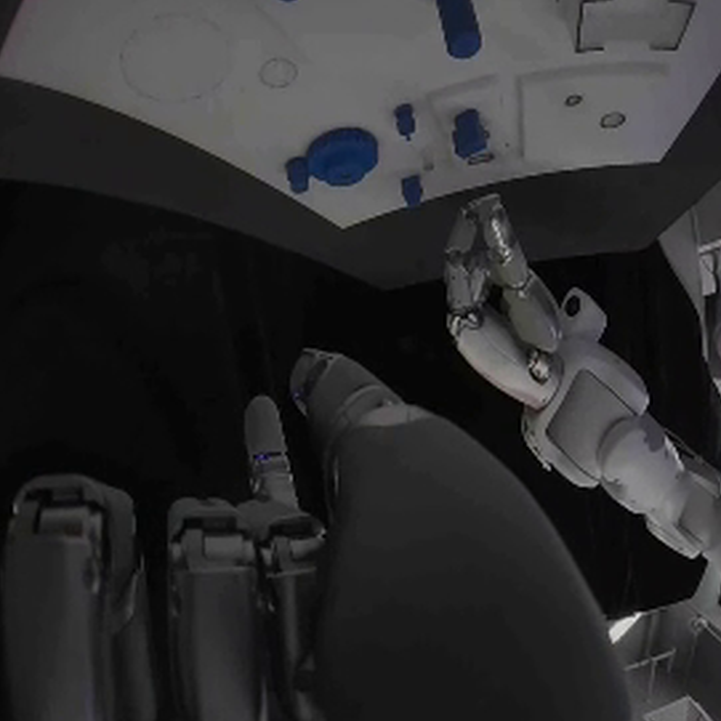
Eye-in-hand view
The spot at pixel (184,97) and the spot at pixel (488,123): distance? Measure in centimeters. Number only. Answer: 22.7
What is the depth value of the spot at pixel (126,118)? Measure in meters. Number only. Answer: 0.202
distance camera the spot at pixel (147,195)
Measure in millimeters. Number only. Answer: 301
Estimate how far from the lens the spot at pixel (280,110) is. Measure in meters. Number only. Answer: 0.243
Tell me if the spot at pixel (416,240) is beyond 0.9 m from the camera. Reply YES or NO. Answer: NO
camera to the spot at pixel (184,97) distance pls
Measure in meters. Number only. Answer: 0.203
